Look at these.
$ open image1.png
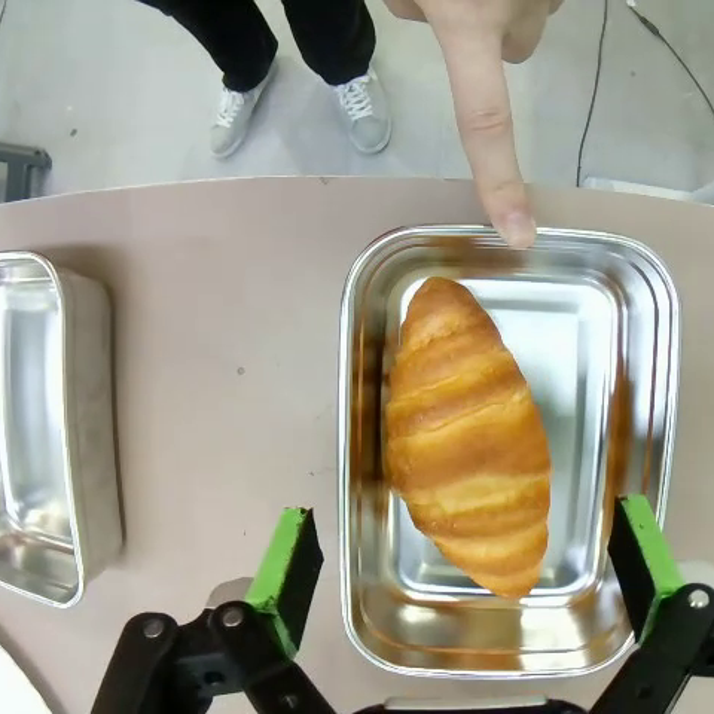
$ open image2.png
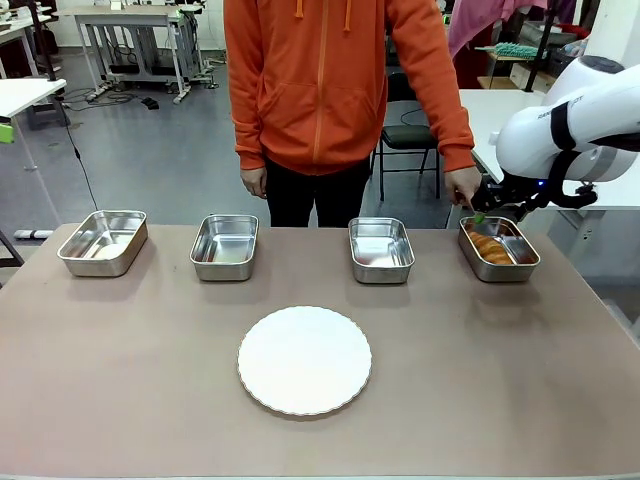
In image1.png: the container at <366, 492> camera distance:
22.1 centimeters
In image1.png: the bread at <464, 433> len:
12.1 centimeters
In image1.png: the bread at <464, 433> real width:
6.6 centimeters
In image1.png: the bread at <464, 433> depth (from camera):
20.5 centimeters
